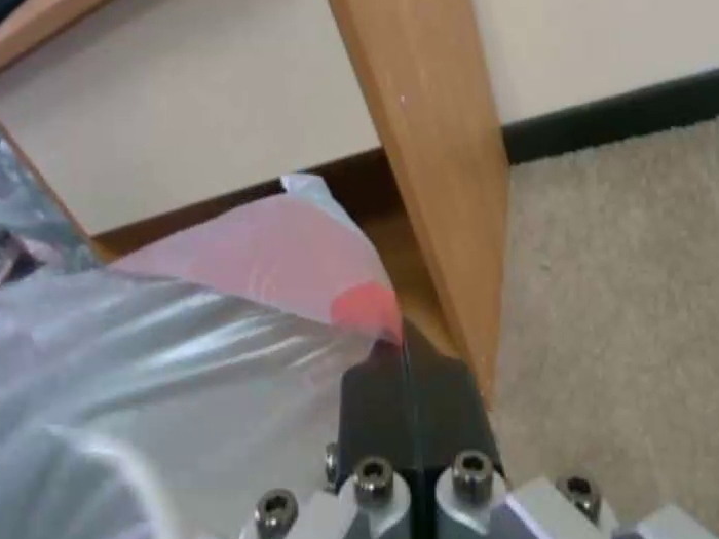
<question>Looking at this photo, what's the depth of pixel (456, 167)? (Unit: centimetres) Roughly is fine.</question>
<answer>Roughly 52 cm</answer>
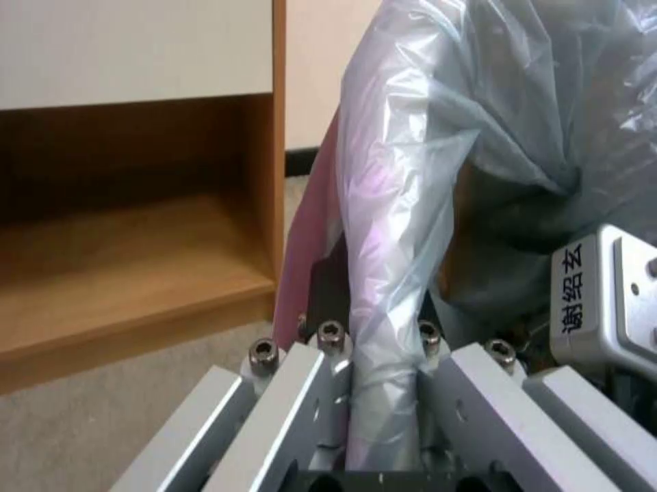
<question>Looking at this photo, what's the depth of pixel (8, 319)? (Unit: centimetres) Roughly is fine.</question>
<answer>Roughly 40 cm</answer>
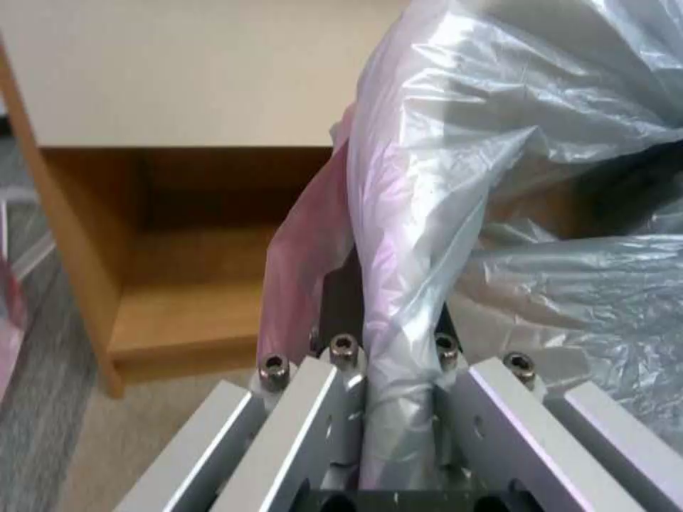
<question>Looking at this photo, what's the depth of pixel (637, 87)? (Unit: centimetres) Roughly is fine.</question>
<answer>Roughly 12 cm</answer>
